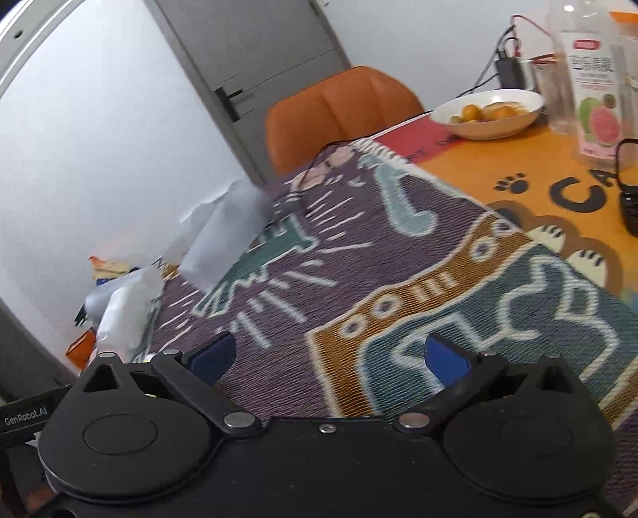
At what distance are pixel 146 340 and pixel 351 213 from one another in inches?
12.72

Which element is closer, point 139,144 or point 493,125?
point 493,125

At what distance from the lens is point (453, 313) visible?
0.182m

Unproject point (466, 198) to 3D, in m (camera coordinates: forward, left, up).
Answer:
(0.236, -0.121, 0.058)

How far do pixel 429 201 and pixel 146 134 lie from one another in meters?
1.756

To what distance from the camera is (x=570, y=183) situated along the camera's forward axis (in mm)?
222

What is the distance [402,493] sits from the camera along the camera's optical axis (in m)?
0.037

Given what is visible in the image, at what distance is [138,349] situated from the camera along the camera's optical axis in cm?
33.6

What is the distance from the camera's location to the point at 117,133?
132.2 centimetres

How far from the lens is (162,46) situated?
115.1cm

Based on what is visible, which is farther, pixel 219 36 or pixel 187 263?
pixel 219 36

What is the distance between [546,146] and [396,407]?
1.187 feet

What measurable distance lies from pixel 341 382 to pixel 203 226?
1.027 ft

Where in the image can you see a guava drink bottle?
(590,80)

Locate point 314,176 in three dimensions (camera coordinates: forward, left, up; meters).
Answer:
(0.495, 0.024, 0.152)

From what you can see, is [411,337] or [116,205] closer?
[411,337]

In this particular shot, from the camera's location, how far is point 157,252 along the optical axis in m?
1.741

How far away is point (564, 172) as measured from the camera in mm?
237
